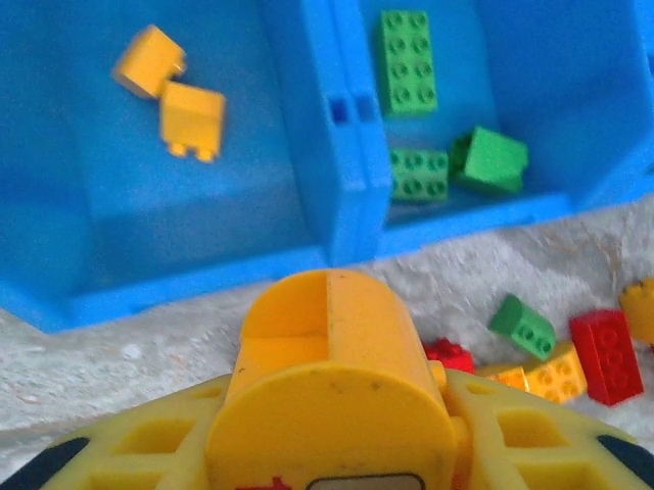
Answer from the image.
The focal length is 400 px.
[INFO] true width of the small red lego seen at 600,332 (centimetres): 3.8
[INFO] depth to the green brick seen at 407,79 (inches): 10.1
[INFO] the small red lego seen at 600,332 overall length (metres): 0.066
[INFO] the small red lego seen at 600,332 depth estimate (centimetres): 28.6
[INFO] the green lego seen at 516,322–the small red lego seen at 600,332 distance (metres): 0.073
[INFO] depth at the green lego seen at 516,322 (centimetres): 26.8
